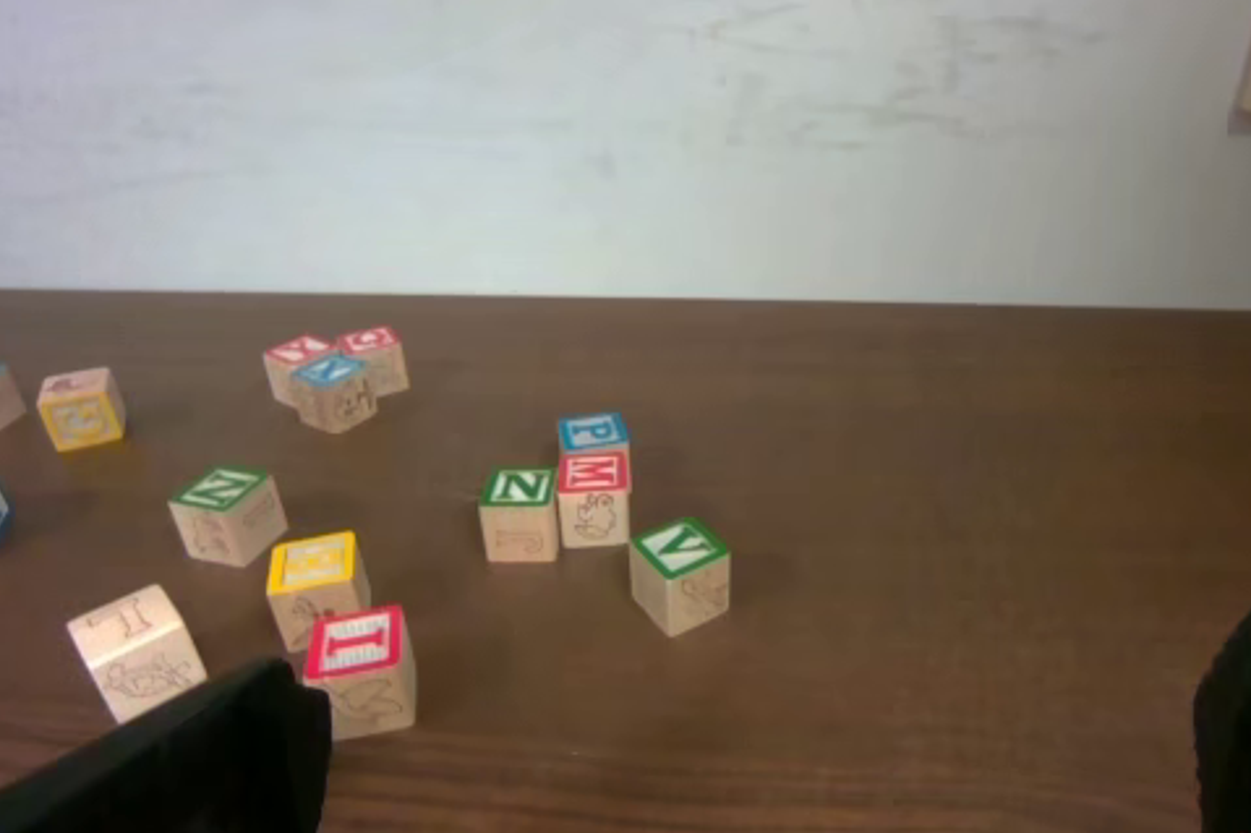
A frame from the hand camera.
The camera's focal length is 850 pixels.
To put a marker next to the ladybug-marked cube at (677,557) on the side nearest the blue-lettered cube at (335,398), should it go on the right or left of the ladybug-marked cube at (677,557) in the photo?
left
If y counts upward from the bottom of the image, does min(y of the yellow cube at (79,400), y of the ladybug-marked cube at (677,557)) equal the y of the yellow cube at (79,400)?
no
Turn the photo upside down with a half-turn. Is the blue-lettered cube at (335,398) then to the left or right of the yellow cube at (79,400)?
left
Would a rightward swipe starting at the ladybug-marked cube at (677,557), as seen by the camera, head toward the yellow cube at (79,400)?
no
